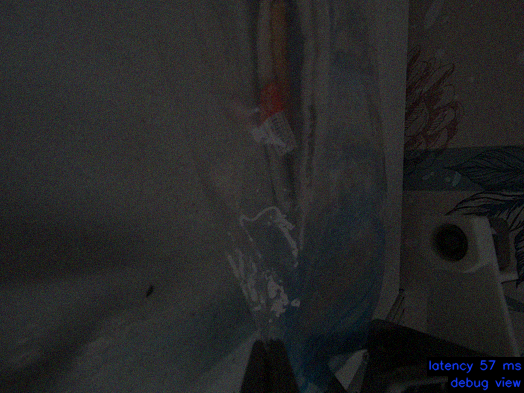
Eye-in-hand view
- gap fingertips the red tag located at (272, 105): 4.2 inches
